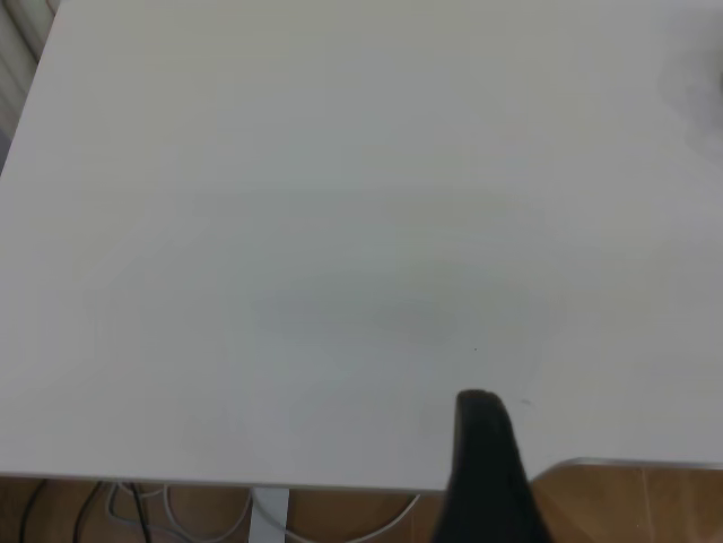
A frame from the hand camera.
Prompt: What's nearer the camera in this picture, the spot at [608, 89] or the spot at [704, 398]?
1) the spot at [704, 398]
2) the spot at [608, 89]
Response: 1

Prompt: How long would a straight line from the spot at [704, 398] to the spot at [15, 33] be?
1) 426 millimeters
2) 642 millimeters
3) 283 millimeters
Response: 2

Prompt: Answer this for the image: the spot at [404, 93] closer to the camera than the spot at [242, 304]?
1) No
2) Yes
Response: 1

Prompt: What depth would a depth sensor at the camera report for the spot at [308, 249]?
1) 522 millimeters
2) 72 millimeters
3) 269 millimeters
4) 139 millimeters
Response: 1

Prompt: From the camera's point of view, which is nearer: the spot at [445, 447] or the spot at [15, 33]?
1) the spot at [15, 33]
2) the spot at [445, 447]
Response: 2

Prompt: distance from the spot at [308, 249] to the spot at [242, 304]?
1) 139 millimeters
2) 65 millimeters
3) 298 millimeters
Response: 2

